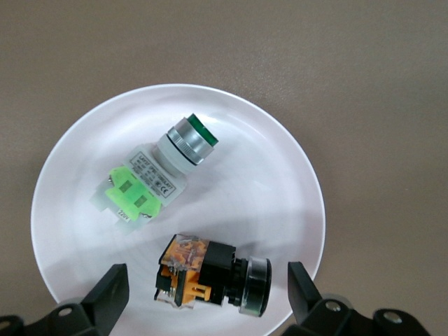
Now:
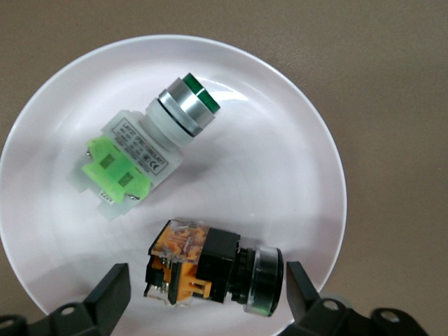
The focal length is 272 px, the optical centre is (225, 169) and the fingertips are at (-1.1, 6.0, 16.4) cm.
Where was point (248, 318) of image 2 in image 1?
[242, 319]
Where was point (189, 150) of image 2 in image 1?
[192, 175]
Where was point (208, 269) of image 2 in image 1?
[208, 276]
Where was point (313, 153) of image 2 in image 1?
[296, 176]
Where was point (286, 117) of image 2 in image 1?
[273, 147]
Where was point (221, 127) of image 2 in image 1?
[219, 155]
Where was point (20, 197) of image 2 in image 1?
[49, 214]
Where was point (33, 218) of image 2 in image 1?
[59, 231]
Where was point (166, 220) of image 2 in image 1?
[172, 234]
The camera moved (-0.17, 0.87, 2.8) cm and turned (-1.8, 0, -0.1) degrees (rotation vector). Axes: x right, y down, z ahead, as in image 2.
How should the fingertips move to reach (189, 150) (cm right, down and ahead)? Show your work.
Same point in image 1: (192, 175)
Lens distortion: small
With the camera's turn undone = (192, 175) rotated by (1.8, 0, 0.1) degrees = (192, 166)
Parallax in y = 166 - 150 = 16 px
Pixels from centre = 166 - 169 = -3 px
Depth = (focal length * move down - pixels from centre * move ahead) / parallax = (272 * 0.87 - (-3) * 2.8) / 16 = (236.64 - (-8.4)) / 16 = 245.04 / 16 = 15.3 cm
Right of the camera = (x - centre x) * depth / focal length = (189 - 225) * 15.3 / 272 = -2.0 cm
Down from the camera = (y - centre y) * depth / focal length = (150 - 169) * 15.3 / 272 = -1.1 cm
From the fingertips = (right, down, depth) - fingertips = (-2.0, -1.1, 15.3) - (-1.1, 6.0, 16.4) = (-0.9, -7.1, -1.1) cm
If I closed now, would that point be between the fingertips? no
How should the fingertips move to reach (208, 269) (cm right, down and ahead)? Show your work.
Same point in image 1: (208, 276)
Lens distortion: small
With the camera's turn undone = (208, 276) rotated by (1.8, 0, 0.1) degrees = (208, 266)
Parallax in y = 266 - 269 = -3 px, too small to triangulate
Estimated depth ~ 13.3 cm
Right of the camera = (x - centre x) * depth / focal length = (208 - 225) * 13.3 / 272 = -0.8 cm
Down from the camera = (y - centre y) * depth / focal length = (269 - 169) * 13.3 / 272 = 4.9 cm
From the fingertips = (right, down, depth) - fingertips = (-0.8, 4.9, 13.3) - (-1.1, 6.0, 16.4) = (0.3, -1.1, -3.1) cm
If I closed now, would that point be between the fingertips? maybe
